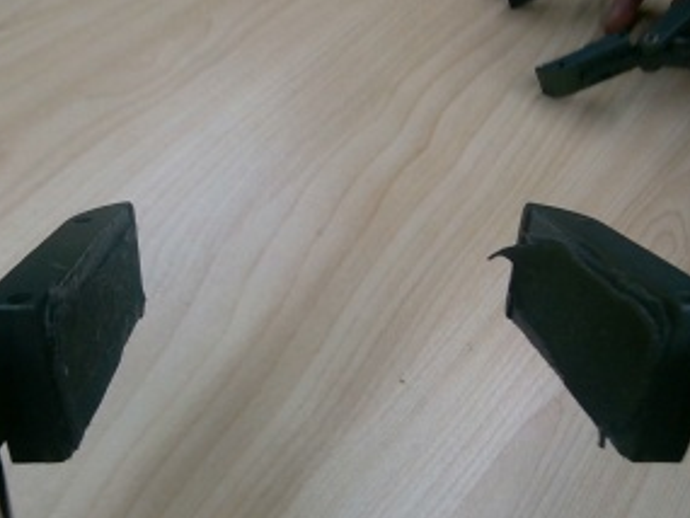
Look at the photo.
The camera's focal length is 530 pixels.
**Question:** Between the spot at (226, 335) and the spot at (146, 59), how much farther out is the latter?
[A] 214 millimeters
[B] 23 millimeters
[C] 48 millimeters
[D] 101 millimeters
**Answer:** [C] 48 millimeters

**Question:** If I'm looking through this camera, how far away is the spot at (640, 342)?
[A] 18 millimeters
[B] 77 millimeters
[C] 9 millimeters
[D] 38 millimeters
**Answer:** [B] 77 millimeters

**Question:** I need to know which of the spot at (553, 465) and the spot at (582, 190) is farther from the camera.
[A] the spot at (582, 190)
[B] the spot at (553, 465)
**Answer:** [A] the spot at (582, 190)

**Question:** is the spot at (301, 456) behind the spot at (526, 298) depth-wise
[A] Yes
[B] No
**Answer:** [A] Yes

